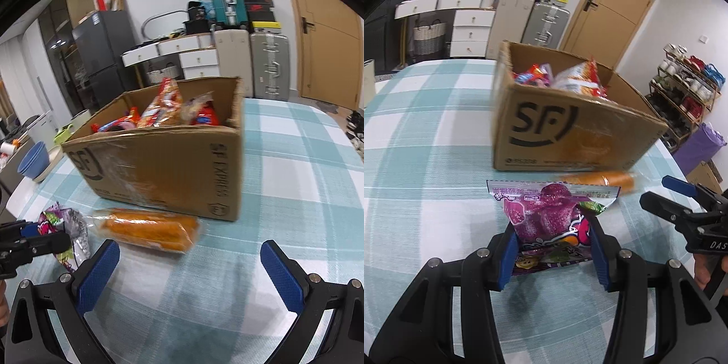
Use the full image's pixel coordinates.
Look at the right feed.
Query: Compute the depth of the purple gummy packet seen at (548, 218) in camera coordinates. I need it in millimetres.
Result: 100
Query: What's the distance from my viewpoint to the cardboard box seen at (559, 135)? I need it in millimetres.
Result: 151
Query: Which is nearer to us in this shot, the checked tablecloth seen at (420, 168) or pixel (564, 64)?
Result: checked tablecloth seen at (420, 168)
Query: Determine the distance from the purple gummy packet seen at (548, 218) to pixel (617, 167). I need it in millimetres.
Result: 167
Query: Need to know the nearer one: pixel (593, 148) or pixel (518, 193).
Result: pixel (518, 193)
